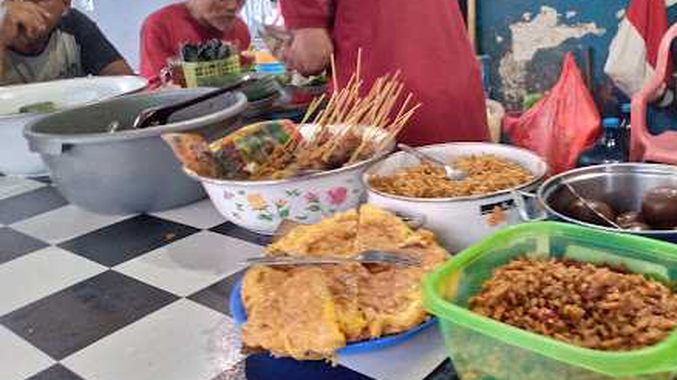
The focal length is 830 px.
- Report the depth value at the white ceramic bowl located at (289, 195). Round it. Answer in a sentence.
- The z-distance from the camera to the white ceramic bowl located at (289, 195) is 40 inches.
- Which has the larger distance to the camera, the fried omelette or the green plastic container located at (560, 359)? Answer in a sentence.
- Of the fried omelette and the green plastic container located at (560, 359), the more distant from the viewpoint is the fried omelette.
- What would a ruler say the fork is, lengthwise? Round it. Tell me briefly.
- Tip to tip, the fork measures about 7 inches.
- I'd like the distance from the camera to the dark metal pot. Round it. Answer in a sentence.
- The camera is separated from the dark metal pot by 36 inches.
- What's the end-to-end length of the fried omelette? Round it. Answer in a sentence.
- Taking its longest dimension, the fried omelette measures about 8 inches.
